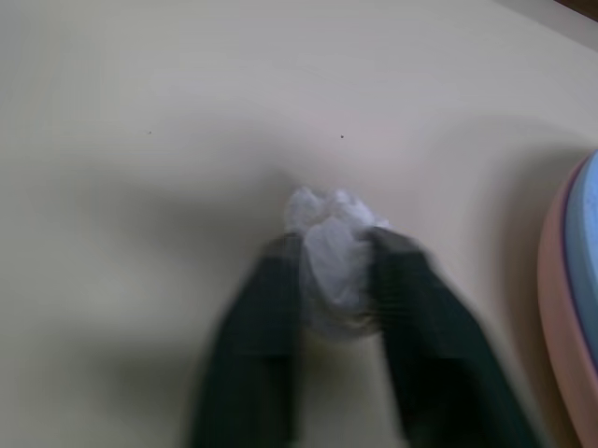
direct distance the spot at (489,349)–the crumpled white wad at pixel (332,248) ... 4cm.
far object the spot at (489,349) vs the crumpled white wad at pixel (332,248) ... The crumpled white wad at pixel (332,248).
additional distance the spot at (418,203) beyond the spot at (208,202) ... 2cm.
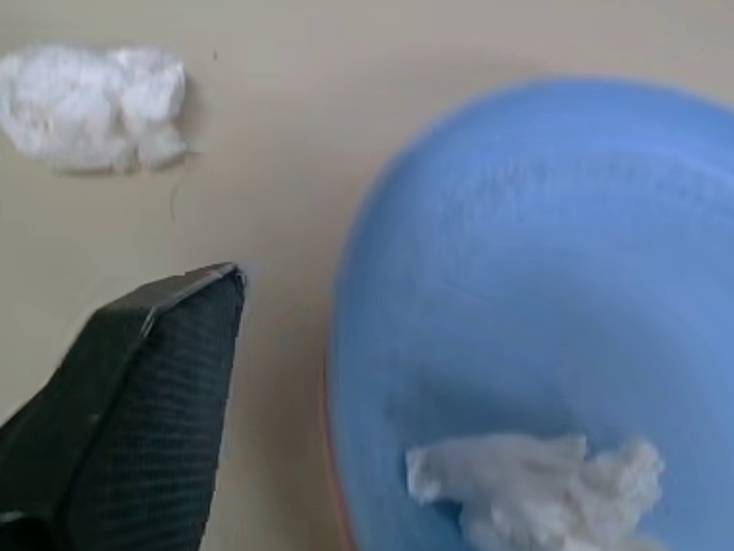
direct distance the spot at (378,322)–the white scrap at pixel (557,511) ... 5cm.
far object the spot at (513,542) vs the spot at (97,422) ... The spot at (513,542).
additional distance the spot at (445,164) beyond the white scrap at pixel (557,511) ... 4cm.
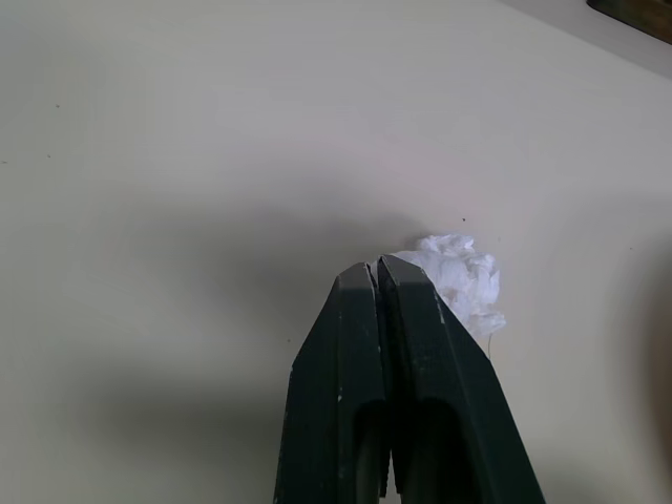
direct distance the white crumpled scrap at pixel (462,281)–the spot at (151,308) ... 8cm.
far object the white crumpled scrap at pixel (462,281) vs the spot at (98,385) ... The white crumpled scrap at pixel (462,281).
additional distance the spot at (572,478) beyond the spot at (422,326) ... 3cm.
